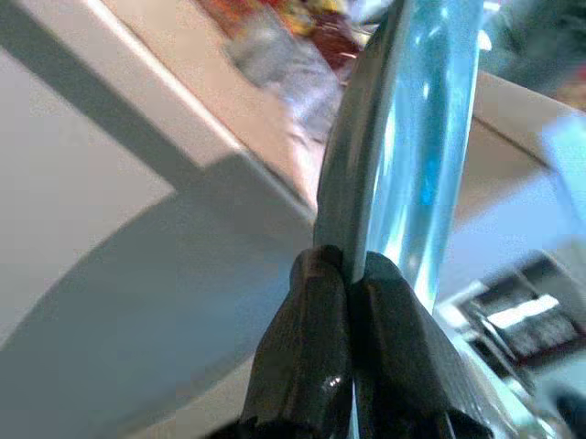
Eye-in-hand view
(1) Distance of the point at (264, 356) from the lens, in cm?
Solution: 6.5cm
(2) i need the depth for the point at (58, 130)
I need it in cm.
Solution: 29.6cm
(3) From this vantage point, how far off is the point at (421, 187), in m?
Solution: 0.211m
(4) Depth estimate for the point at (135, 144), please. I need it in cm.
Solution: 31.2cm
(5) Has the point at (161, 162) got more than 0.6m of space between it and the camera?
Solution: no
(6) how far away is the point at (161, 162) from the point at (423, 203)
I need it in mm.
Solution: 225mm
